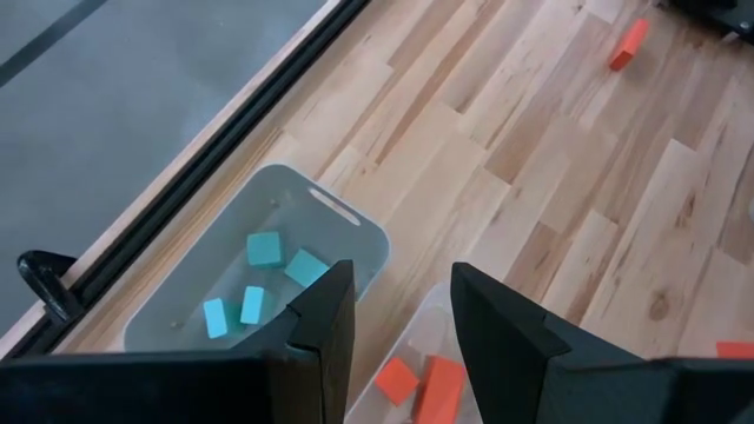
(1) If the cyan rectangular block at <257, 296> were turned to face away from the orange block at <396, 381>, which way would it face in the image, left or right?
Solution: Left.
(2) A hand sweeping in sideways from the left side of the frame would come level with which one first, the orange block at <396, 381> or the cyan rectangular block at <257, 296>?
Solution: The cyan rectangular block.
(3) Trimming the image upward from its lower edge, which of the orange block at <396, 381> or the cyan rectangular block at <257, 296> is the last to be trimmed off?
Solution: The cyan rectangular block.
